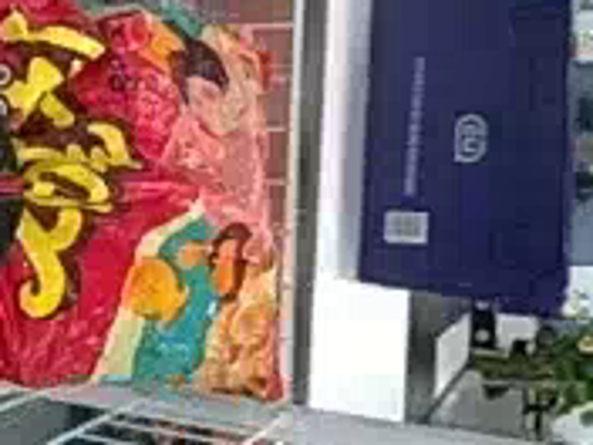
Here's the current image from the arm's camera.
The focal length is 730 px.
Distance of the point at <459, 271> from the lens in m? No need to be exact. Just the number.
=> 1.2
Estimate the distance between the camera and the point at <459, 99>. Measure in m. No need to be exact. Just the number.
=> 1.2
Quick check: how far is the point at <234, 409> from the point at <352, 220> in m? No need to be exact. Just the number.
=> 0.8
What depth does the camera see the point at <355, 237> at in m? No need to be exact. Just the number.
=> 1.2
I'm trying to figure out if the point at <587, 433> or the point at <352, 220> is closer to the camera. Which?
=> point at <352, 220>
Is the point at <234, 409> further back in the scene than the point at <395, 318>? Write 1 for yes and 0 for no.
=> 0
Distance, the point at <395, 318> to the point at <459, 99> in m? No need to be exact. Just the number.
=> 0.5
